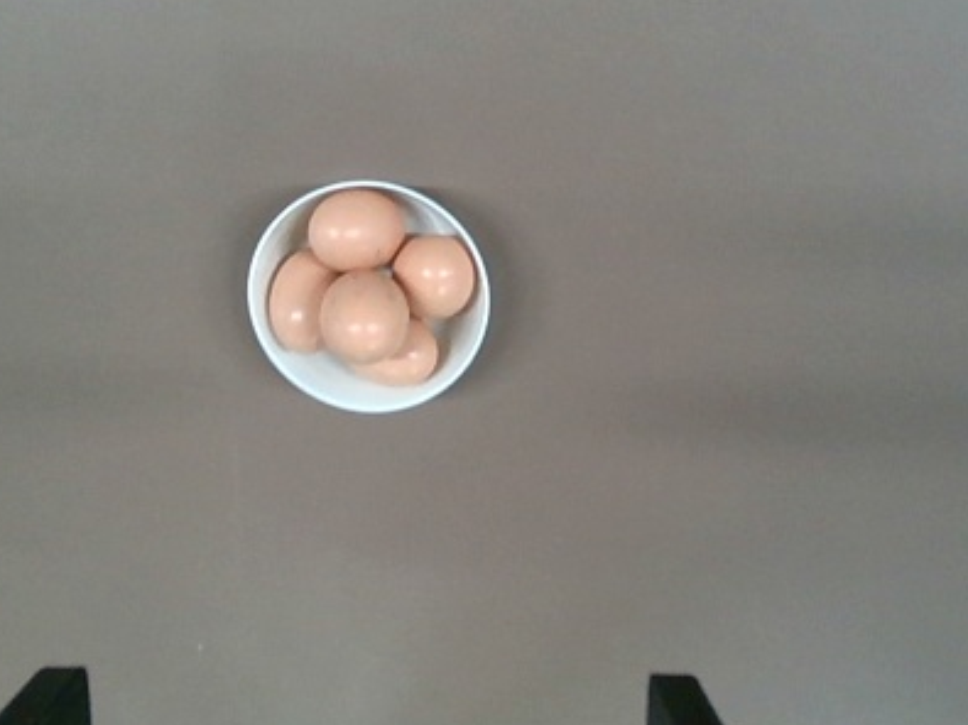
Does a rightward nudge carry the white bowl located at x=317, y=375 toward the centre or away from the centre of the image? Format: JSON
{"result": "toward the centre"}
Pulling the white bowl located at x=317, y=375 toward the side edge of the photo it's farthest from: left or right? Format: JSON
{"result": "right"}
